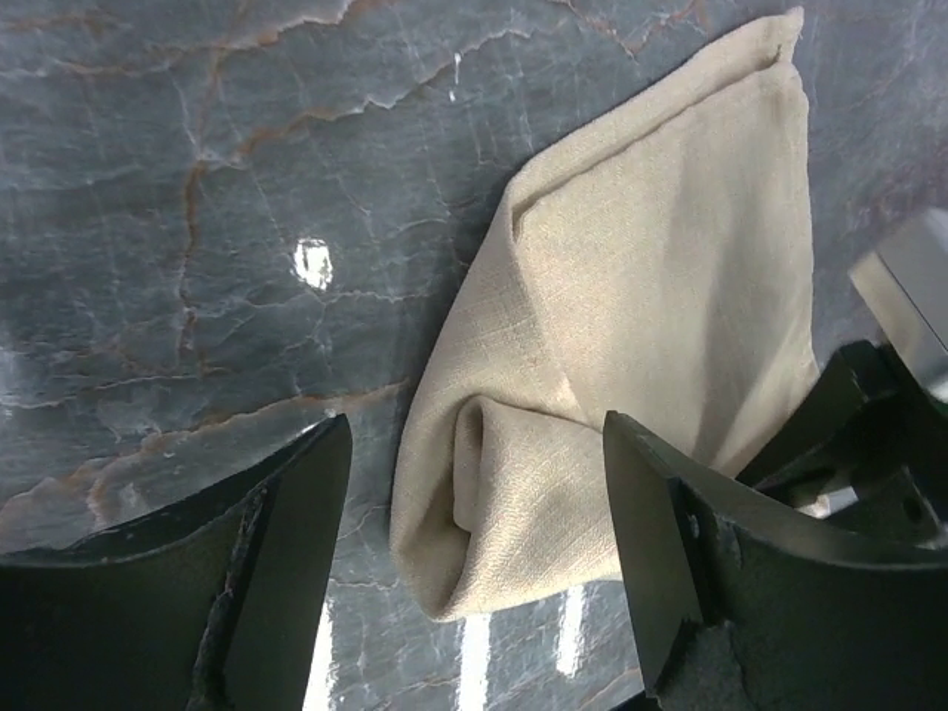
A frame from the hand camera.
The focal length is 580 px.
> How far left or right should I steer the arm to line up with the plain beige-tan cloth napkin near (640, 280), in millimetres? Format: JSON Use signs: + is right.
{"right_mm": 61}
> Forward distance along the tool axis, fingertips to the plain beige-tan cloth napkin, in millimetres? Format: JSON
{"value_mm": 80}
